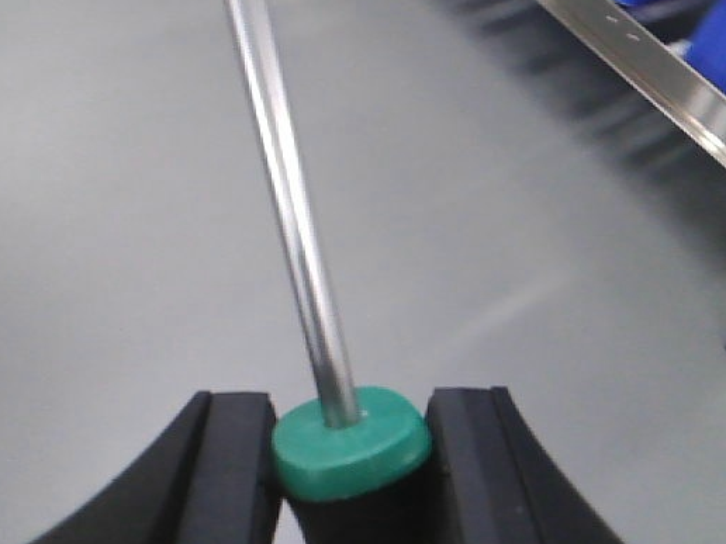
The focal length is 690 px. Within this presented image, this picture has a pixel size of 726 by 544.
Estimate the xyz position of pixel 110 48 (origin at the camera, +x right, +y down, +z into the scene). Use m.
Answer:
(-0.587, -0.521, 1.612)

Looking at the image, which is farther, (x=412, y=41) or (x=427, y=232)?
(x=412, y=41)

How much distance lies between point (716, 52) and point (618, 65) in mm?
187

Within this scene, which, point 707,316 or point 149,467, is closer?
point 149,467

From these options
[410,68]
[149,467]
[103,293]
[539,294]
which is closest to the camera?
[149,467]

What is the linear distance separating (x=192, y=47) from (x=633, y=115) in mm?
1122

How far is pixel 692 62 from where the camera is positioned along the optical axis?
1459 millimetres

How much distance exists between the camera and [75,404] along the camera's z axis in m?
1.163

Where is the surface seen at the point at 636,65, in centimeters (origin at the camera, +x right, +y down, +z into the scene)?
(58.3, -44.2, 149.7)

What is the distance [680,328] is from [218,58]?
3.938ft

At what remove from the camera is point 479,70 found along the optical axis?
5.957ft

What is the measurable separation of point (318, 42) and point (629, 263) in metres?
0.927

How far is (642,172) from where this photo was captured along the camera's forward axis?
5.581ft

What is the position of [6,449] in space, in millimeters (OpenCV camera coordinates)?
(-565, 281, 1107)

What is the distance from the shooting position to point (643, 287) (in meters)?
1.514

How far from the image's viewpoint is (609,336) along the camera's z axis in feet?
4.703

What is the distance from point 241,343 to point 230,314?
0.065 m

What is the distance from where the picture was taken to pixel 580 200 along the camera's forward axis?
1617 millimetres

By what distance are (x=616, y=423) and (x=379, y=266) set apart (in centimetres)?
54.3

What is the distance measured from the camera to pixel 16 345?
3.933 ft

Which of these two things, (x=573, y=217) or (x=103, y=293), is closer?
(x=103, y=293)

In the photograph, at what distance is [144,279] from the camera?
1.306 meters

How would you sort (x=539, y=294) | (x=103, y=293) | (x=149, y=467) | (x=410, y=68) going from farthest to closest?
(x=410, y=68)
(x=539, y=294)
(x=103, y=293)
(x=149, y=467)
